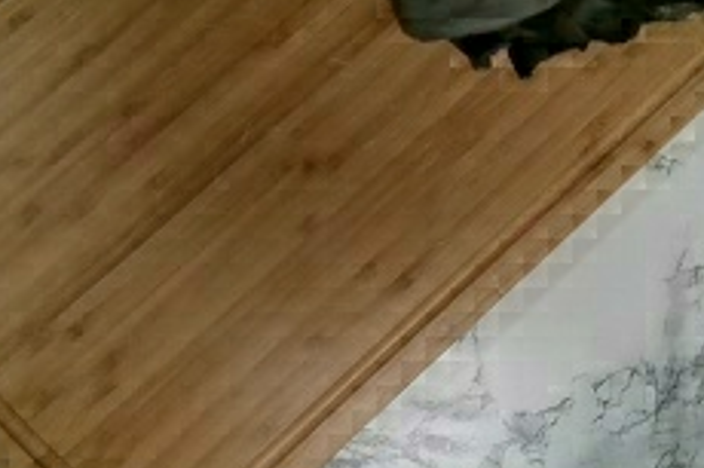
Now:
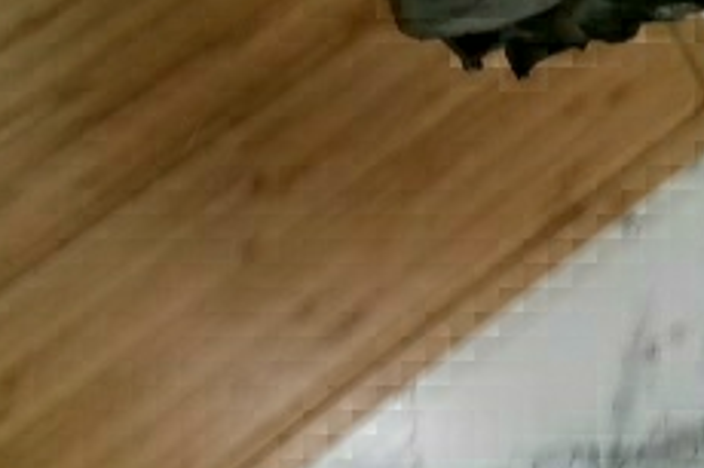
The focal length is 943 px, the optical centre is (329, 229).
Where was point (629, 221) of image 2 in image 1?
[657, 164]
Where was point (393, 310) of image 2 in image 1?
[446, 263]
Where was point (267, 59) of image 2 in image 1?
[305, 52]
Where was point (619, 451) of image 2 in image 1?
[674, 364]
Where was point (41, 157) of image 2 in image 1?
[113, 164]
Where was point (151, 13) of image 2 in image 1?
[196, 25]
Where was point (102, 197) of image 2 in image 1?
[171, 193]
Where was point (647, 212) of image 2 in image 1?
[674, 153]
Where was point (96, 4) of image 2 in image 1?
[146, 23]
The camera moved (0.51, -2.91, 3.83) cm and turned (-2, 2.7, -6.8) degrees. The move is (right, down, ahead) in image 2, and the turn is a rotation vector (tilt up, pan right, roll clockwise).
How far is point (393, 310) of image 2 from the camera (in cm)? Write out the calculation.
In image 1: (446, 263)
Lens distortion: small
Corrected for the turn = (446, 263) rotated by (2, -2.7, 6.8) degrees = (398, 241)
Shift in y = 241 - 310 = -69 px
Pixels from centre = 241 - 229 = 12 px
Depth = (focal length * move down - pixels from centre * move ahead) / shift = (943 * (-2.91) - 12 * 3.83) / (-69) = (-2744.13 - 45.96) / (-69) = -2790.09 / (-69) = 40.4 cm
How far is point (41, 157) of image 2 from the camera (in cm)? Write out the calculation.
In image 1: (113, 164)
Lens distortion: small
Corrected for the turn = (113, 164) rotated by (2, -2.7, 6.8) degrees = (76, 102)
Shift in y = 102 - 157 = -55 px
Pixels from centre = 102 - 229 = -127 px
Depth = (focal length * move down - pixels from centre * move ahead) / shift = (943 * (-2.91) - (-127) * 3.83) / (-55) = (-2744.13 - (-486.41)) / (-55) = -2257.72 / (-55) = 41.0 cm
